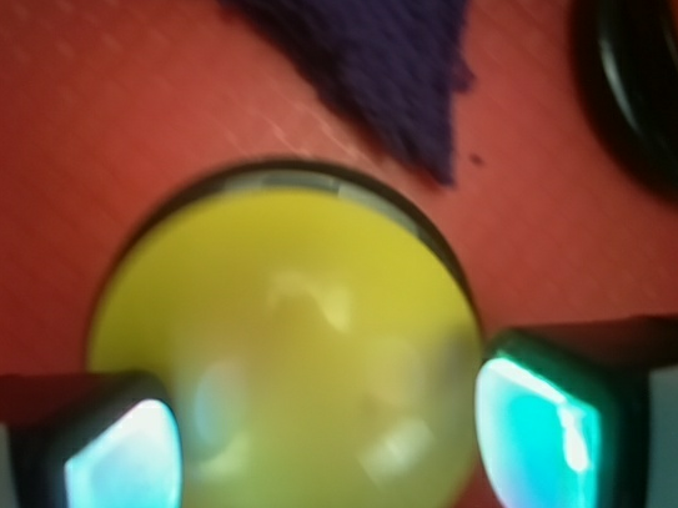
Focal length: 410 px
Q: Distance of the spot at (407, 84) from the lens?
A: The camera is 0.086 m from the spot at (407, 84).
Q: Distance of the spot at (492, 278) from the lens?
A: The camera is 0.107 m from the spot at (492, 278).
Q: Distance of the spot at (280, 338) from the lens?
A: The camera is 0.066 m from the spot at (280, 338).
Q: Distance of the spot at (145, 30) from the lens?
A: The camera is 0.096 m from the spot at (145, 30).
Q: Distance of the spot at (244, 209) from the lens?
A: The camera is 0.068 m from the spot at (244, 209).
Q: Distance of the spot at (407, 271) from the lens?
A: The camera is 0.069 m from the spot at (407, 271).
Q: the depth at the spot at (637, 179)?
A: Depth: 0.110 m.
Q: Give the 3D distance separating the spot at (637, 179) and the spot at (244, 209).
A: Approximately 0.108 m.
